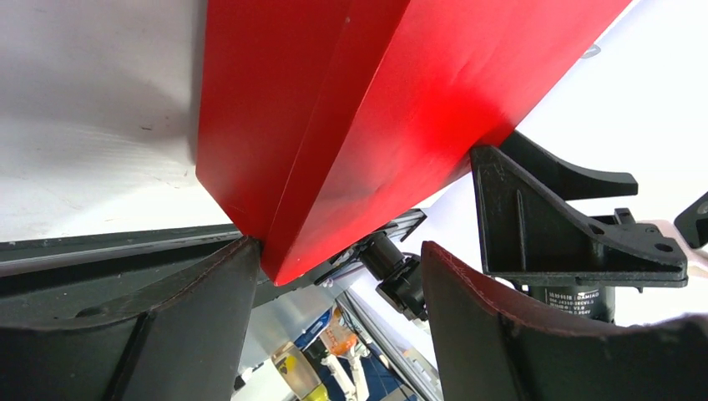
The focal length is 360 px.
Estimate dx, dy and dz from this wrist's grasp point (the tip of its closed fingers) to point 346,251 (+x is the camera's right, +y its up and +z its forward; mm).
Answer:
(-4, -55, 409)

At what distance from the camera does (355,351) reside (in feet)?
3.616

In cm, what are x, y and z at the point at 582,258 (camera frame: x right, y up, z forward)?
(13.5, -3.1, 20.9)

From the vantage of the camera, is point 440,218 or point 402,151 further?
point 440,218

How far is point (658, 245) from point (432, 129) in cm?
15.9

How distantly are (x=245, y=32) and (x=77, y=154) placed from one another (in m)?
0.079

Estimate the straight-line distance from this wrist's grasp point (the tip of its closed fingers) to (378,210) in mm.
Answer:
30

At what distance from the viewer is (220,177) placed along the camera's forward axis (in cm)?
15.2

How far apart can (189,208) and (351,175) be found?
0.422 ft

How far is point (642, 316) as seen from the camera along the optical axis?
0.697 meters

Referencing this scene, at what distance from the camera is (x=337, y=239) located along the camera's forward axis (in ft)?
0.520

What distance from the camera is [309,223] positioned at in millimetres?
120

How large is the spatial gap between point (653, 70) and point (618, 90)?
6.4cm

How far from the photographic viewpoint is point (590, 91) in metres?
0.731

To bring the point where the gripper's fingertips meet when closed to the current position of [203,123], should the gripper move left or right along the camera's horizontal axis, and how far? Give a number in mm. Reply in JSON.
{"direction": "left", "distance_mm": 56}

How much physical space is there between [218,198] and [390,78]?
0.107 metres

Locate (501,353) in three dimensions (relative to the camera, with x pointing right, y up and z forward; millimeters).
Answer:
(28, -28, 67)

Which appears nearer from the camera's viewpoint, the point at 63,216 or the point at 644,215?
the point at 63,216

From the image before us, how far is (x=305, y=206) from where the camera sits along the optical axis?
0.112 meters

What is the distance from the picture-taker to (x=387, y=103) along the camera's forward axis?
0.304 feet

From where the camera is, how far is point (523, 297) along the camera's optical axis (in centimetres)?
8.7

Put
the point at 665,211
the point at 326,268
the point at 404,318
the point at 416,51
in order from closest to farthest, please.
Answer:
the point at 416,51 < the point at 326,268 < the point at 665,211 < the point at 404,318

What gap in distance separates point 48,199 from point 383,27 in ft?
0.461

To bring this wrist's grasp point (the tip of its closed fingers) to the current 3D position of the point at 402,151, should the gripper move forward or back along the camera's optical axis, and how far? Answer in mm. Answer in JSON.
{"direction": "back", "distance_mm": 19}

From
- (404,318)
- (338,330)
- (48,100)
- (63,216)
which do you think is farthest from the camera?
(338,330)

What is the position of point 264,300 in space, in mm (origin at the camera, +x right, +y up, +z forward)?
(-111, -120, 455)

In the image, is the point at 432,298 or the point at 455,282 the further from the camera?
the point at 432,298
